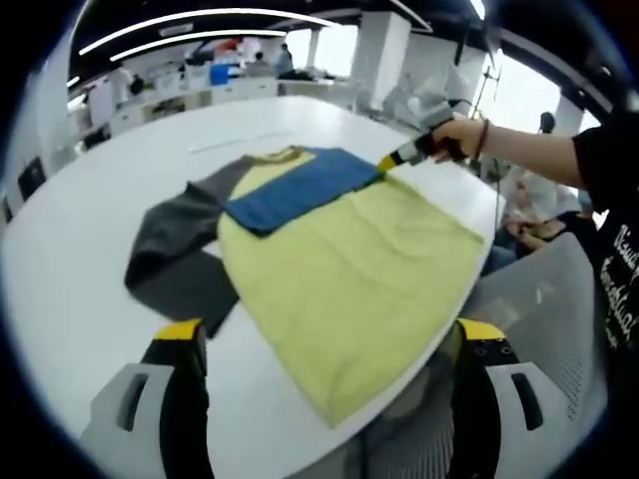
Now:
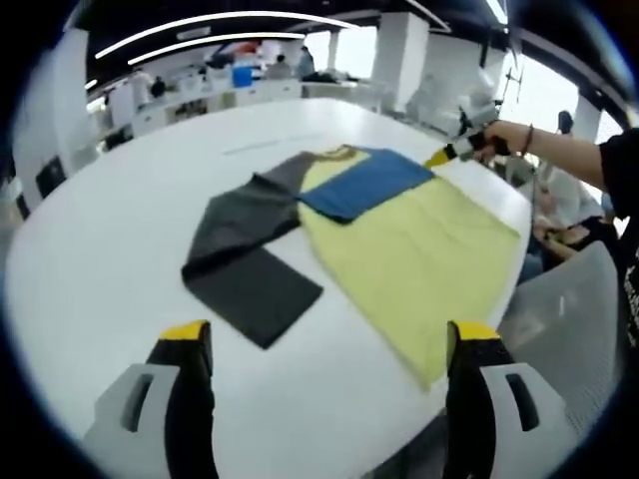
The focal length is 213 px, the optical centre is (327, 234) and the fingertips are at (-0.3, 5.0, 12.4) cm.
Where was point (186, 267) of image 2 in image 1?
[127, 275]
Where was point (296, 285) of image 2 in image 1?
[226, 288]
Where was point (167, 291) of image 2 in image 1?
[111, 297]
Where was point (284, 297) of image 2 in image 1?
[214, 300]
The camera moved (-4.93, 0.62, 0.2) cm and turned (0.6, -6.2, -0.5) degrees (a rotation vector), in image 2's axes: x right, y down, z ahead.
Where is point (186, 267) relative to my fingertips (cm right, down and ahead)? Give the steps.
Same point in image 1: (127, 275)
Lens distortion: too large to triangulate
Depth ≈ 19.2 cm
Right of the camera ≈ -15.3 cm
Down from the camera ≈ 3.6 cm
Offset = (right, down, depth) - fingertips = (-15.3, 3.6, 19.2) - (-0.3, 5.0, 12.4) = (-15.0, -1.4, 6.8) cm
Between the fingers? no
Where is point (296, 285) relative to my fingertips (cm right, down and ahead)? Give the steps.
Same point in image 1: (226, 288)
Lens distortion: too large to triangulate
Depth ≈ 20.6 cm
Right of the camera ≈ -3.1 cm
Down from the camera ≈ 5.1 cm
Offset = (right, down, depth) - fingertips = (-3.1, 5.1, 20.6) - (-0.3, 5.0, 12.4) = (-2.8, 0.1, 8.2) cm
Between the fingers? no
